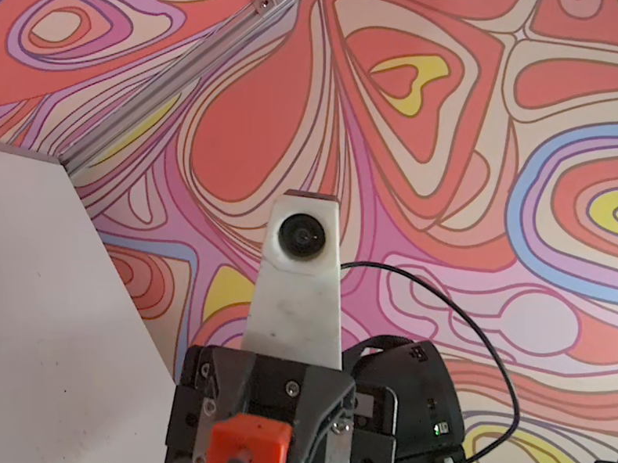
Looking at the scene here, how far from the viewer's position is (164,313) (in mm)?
858

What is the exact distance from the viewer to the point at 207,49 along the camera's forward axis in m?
0.840

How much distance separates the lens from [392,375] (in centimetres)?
32.8

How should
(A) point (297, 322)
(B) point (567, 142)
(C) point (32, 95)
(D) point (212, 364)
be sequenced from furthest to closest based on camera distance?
(B) point (567, 142) > (C) point (32, 95) > (A) point (297, 322) > (D) point (212, 364)

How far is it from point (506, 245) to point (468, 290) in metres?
0.078

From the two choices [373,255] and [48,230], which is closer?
[48,230]

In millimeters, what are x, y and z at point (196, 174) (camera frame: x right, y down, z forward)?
(-192, -90, 857)

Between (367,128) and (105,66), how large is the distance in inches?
15.95

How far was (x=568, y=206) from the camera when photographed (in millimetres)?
800

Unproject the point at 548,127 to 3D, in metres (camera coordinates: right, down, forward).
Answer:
(0.318, -0.139, 0.804)

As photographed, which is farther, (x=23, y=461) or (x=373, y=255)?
(x=373, y=255)

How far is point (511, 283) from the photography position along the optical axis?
80.6 cm

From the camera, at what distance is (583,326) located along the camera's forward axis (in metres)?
0.796

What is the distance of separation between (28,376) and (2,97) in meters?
0.353

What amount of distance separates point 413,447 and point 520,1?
27.17 inches

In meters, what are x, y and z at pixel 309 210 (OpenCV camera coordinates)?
(-0.002, -0.010, 0.252)

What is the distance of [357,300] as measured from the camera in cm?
82.3

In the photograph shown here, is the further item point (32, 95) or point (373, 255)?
point (373, 255)

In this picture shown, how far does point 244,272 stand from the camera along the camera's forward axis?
84.4 centimetres

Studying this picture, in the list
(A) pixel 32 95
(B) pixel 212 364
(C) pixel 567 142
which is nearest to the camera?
(B) pixel 212 364

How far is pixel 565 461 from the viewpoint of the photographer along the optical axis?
2.617 ft

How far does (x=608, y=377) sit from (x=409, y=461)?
560 millimetres

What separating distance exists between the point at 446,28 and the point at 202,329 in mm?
572
